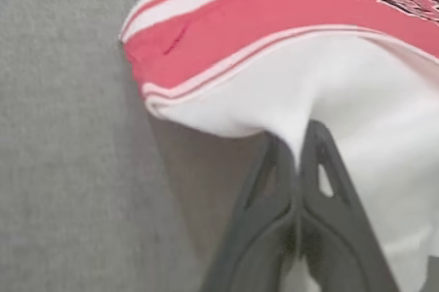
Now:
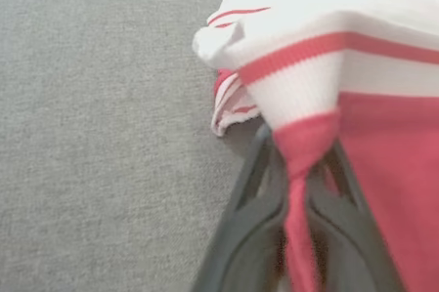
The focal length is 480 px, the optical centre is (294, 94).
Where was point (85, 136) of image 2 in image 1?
[13, 74]
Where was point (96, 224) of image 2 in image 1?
[29, 170]
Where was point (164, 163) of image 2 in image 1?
[100, 113]
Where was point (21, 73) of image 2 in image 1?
out of view
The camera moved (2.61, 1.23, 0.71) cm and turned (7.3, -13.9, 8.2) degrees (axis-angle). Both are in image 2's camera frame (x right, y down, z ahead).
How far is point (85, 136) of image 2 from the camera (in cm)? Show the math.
Same point in image 1: (13, 74)
Lens distortion: small
Corrected for the turn = (13, 74) rotated by (-7.3, 13.9, -8.2) degrees = (155, 163)
Parallax in x = 155 - 85 = 70 px
Pixels from centre = 155 - 294 = -139 px
Depth = (focal length * move right - pixels from centre * move ahead) / parallax = (480 * 2.61 - (-139) * 0.71) / 70 = (1252.8 - (-98.69)) / 70 = 1351.49 / 70 = 19.3 cm
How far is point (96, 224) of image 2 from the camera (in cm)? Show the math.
Same point in image 1: (29, 170)
Lens distortion: small
Corrected for the turn = (29, 170) rotated by (-7.3, 13.9, -8.2) degrees = (176, 251)
Parallax in x = 176 - 96 = 80 px
Pixels from centre = 176 - 294 = -118 px
Depth = (focal length * move right - pixels from centre * move ahead) / parallax = (480 * 2.61 - (-118) * 0.71) / 80 = (1252.8 - (-83.78)) / 80 = 1336.58 / 80 = 16.7 cm
